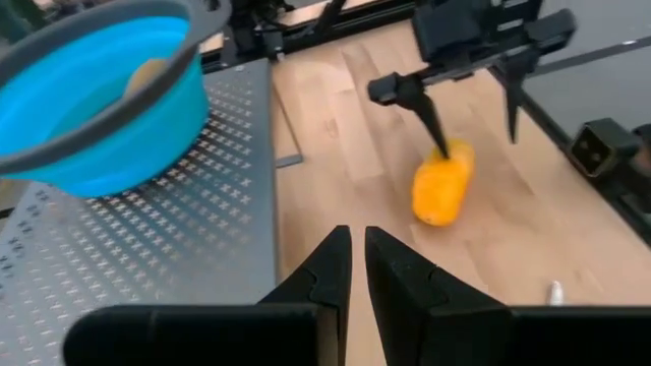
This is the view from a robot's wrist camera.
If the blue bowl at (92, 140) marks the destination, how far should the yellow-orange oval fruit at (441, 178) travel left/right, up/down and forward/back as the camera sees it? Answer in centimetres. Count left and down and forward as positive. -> (25.1, -1.8, -14.4)
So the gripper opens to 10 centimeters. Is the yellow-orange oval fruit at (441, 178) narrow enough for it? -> Yes
